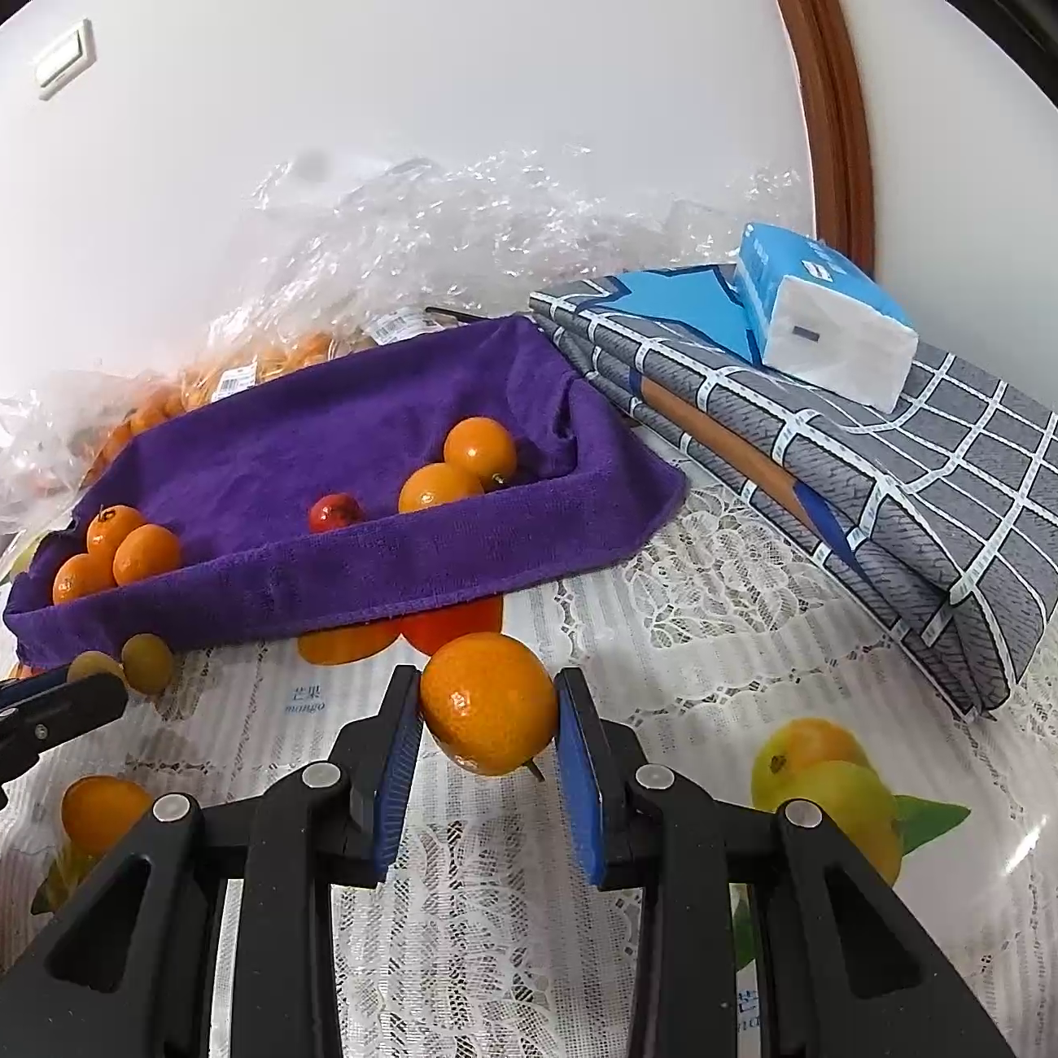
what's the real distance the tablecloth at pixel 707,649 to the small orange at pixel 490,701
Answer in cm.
The distance is about 8.6 centimeters.

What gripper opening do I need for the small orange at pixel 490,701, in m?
About 0.029 meters.

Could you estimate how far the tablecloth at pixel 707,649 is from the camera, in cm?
15.0 centimeters from the camera.

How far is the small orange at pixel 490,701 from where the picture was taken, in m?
It's 0.101 meters away.

